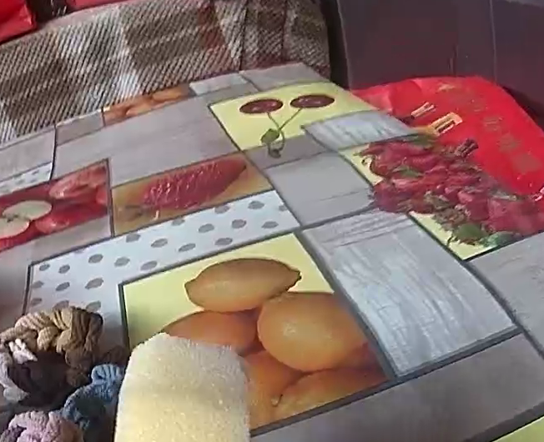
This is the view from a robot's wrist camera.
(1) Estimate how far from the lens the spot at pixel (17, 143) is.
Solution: Roughly 53.0 cm.
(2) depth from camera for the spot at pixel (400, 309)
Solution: Roughly 20.9 cm.
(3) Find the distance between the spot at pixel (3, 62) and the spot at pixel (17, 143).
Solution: Roughly 16.9 cm.
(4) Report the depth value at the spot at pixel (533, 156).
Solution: Roughly 53.2 cm.
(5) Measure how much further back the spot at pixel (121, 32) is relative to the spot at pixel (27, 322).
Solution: Roughly 41.2 cm.
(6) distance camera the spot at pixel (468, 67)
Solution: Roughly 69.3 cm.
